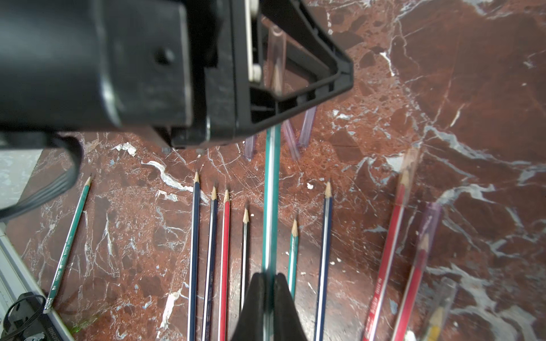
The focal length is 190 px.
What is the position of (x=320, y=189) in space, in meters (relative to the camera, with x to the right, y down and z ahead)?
(0.050, 0.015, 0.181)

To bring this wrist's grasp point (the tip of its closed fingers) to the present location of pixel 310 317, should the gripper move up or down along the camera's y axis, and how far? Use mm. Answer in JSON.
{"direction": "down", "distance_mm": 65}

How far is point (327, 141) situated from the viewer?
18.7 cm

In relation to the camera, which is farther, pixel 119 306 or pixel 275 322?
pixel 119 306

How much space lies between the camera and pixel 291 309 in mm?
69

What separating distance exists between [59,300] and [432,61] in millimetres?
523

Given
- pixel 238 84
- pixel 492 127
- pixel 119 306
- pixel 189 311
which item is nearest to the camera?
pixel 238 84

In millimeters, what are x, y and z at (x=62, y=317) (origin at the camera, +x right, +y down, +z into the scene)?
(-280, 186, 262)

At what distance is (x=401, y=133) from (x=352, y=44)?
0.330ft

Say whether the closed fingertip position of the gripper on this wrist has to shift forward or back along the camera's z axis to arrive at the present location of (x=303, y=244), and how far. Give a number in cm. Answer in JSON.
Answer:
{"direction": "forward", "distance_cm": 8.1}

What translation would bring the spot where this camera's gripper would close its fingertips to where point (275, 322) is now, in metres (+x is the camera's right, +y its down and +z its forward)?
(0.002, -0.002, -0.029)

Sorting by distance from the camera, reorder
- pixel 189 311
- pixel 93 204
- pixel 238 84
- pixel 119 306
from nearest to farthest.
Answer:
pixel 238 84
pixel 189 311
pixel 119 306
pixel 93 204

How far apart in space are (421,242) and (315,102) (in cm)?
13.3

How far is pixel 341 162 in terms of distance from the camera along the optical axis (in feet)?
0.587

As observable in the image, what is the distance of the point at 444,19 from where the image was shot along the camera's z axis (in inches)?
6.81

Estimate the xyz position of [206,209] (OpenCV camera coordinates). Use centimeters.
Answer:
(-6.8, 4.0, 21.7)

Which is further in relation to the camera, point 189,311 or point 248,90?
point 189,311

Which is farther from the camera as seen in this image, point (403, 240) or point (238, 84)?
point (403, 240)

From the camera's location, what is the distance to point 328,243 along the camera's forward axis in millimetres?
167

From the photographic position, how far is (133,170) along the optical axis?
0.885ft

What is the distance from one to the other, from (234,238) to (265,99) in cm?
16.0

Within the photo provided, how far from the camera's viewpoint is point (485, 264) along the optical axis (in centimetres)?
13.4

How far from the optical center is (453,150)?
0.153 m

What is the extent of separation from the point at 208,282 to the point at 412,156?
0.709ft

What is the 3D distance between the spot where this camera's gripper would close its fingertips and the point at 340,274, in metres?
0.096

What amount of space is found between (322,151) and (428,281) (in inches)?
4.88

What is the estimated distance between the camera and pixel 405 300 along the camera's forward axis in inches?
5.60
